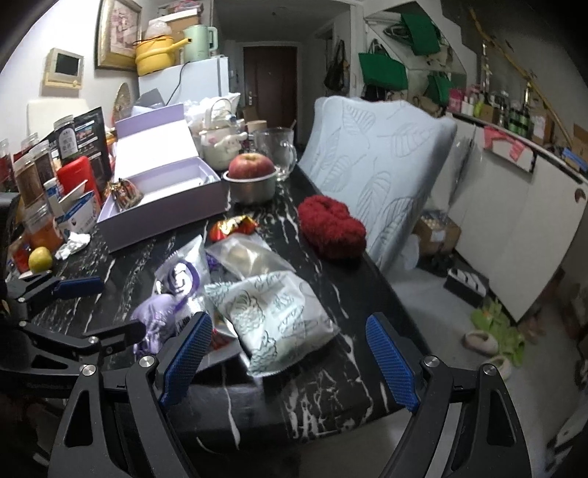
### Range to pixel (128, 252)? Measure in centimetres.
About 28.7 centimetres

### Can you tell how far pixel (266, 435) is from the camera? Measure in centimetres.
About 12.2 centimetres

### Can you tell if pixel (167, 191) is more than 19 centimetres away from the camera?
Yes

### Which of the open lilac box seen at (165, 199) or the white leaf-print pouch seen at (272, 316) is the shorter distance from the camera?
The white leaf-print pouch

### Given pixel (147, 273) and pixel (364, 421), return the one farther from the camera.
Pixel (147, 273)

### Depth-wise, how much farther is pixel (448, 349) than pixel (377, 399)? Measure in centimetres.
About 69.7 centimetres

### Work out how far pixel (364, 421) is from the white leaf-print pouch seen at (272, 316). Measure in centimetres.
About 11.3 centimetres

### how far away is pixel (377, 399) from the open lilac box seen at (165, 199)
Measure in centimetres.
About 36.1 centimetres

